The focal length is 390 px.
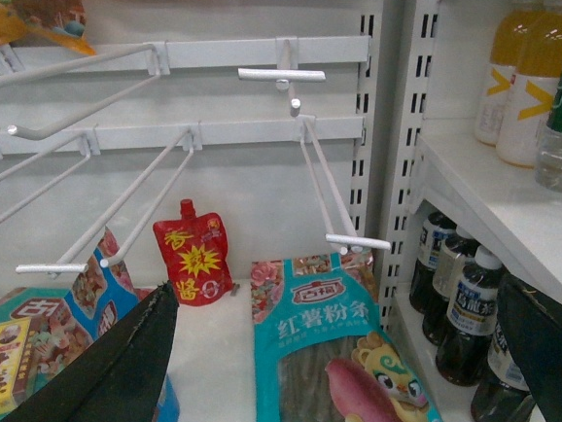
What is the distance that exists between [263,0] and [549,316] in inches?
18.21

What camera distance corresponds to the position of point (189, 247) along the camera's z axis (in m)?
0.563

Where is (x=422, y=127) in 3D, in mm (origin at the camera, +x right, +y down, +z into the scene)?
(200, -118, 544)

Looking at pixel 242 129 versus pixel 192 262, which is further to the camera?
pixel 192 262

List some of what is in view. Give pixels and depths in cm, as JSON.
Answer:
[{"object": "teal noodle bag", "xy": [330, 360], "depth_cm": 44.8}, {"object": "red pouch", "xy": [194, 263], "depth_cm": 57.2}, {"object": "slotted upright post", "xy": [406, 164], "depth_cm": 57.4}]

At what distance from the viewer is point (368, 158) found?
57.7 centimetres

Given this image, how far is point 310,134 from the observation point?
0.501 m

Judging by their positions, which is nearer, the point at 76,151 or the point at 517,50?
the point at 517,50

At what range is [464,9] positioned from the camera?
46.7cm

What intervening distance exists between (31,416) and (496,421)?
1.708 ft

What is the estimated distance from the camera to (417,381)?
43.3 centimetres

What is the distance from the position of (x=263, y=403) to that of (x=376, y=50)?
45.1cm

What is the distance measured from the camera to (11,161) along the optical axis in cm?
53.3

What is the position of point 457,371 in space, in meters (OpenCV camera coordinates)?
(0.235, 0.215, 0.506)

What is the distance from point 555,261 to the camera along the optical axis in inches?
11.18

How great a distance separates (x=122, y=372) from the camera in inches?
2.91

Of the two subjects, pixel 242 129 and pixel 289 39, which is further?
pixel 242 129

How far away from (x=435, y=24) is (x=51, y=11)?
431 millimetres
